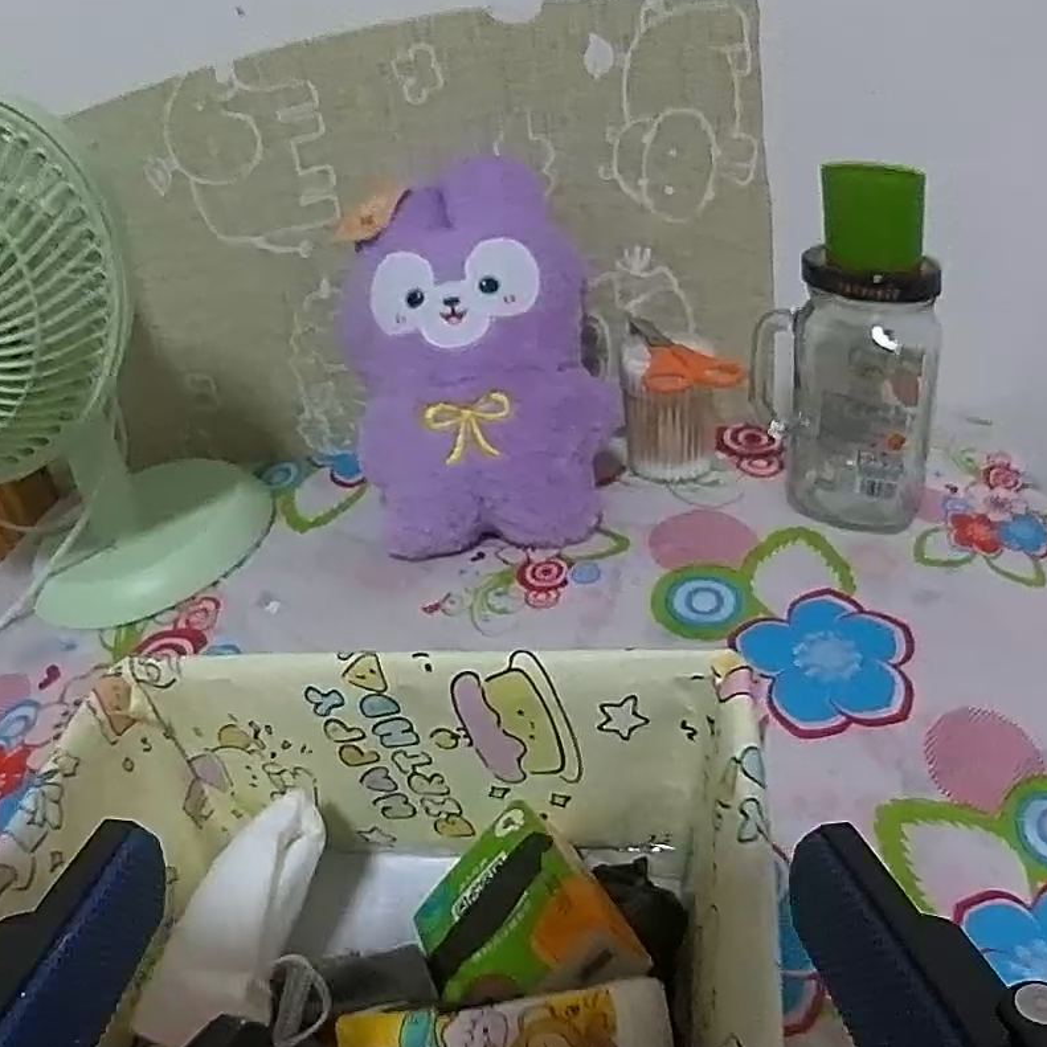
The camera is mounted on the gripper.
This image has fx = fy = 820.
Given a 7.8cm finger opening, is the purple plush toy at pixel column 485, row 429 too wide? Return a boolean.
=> True
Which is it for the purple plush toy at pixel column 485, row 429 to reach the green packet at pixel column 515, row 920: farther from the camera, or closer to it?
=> Closer.
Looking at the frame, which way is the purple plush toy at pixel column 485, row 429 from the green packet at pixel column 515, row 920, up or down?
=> Up.
